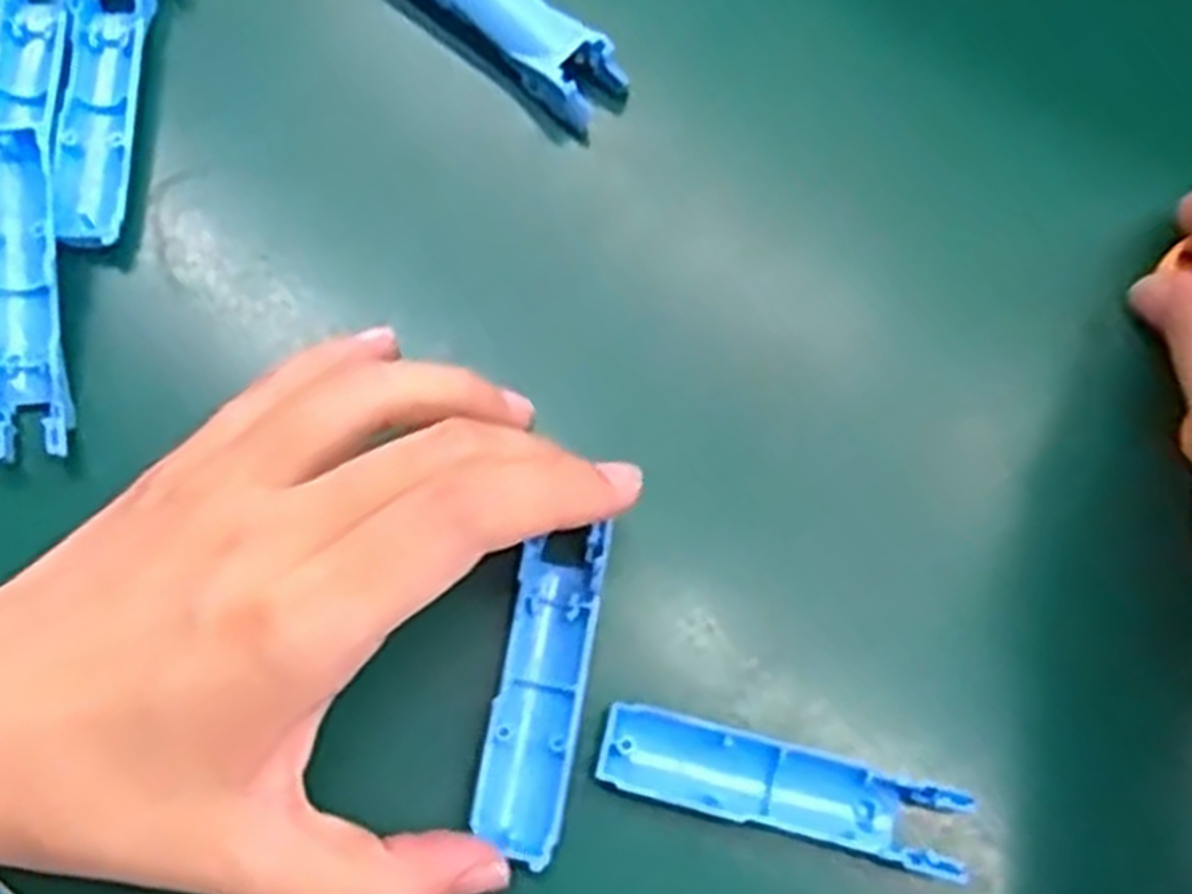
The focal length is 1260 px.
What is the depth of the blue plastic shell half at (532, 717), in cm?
27.3
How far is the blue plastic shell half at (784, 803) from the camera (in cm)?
26.8
